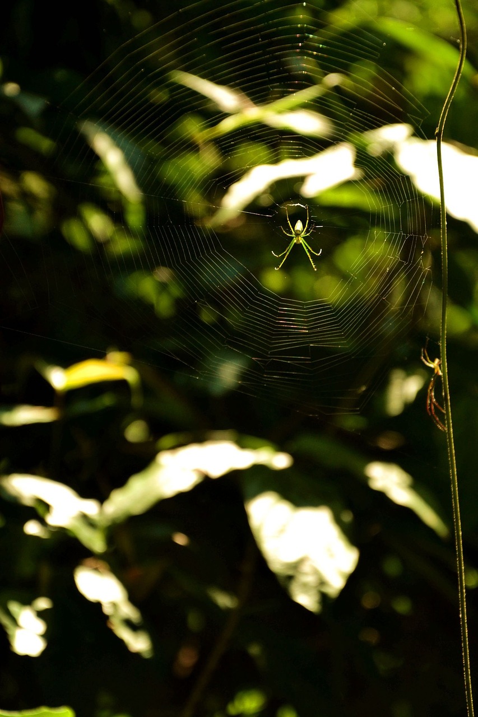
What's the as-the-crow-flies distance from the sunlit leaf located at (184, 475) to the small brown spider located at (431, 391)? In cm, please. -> 9.8
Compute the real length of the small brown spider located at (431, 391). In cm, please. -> 2.8
